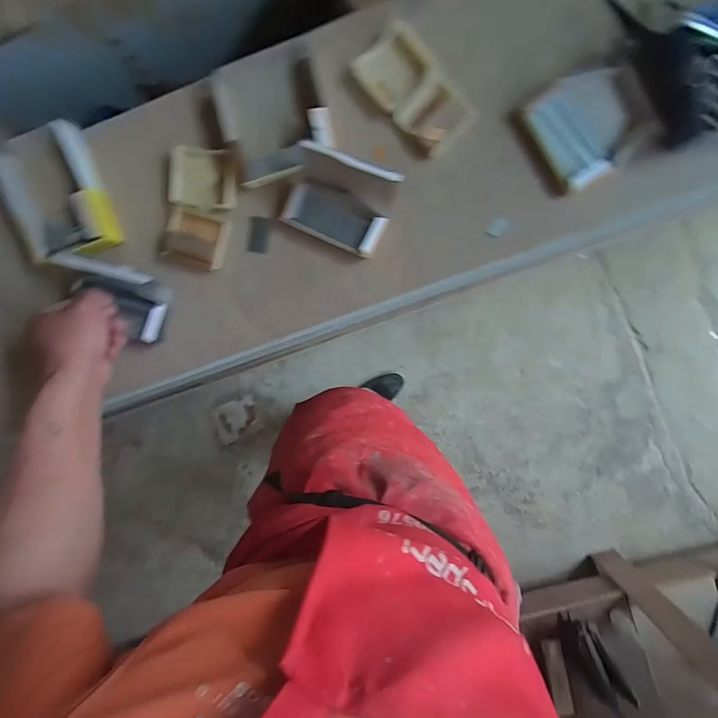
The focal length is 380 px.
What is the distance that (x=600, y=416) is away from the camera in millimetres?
1380

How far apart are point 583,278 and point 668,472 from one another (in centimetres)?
75.1

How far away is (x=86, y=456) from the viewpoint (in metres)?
0.398

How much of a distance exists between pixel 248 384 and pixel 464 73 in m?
1.152

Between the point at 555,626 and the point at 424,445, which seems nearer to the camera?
the point at 424,445

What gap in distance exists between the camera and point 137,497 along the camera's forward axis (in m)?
1.446

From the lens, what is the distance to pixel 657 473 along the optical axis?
1.357 metres

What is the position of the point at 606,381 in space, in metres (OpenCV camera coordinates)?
(0.880, 0.079, 1.368)

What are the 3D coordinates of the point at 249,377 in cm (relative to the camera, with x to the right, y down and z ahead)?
(-40.2, 6.8, 141.2)

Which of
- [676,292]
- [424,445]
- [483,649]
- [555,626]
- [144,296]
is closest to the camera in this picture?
[483,649]

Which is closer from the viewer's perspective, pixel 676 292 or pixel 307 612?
pixel 307 612

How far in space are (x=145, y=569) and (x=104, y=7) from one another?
1606 mm

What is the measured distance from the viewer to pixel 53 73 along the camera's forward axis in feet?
1.792

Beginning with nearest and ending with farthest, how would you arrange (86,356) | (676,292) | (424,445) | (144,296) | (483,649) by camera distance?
(483,649) → (86,356) → (144,296) → (424,445) → (676,292)

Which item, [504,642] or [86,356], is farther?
[86,356]

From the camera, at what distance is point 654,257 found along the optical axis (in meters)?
1.365

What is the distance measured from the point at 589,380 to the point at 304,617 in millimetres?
1446

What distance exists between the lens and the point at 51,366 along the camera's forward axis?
407 millimetres

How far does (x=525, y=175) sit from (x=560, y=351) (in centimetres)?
105.0

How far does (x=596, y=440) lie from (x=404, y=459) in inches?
47.20

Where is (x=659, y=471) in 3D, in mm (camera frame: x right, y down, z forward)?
(1059, 397, 1357)

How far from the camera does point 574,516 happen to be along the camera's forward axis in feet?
4.584

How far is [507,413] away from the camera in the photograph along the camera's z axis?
1.387m
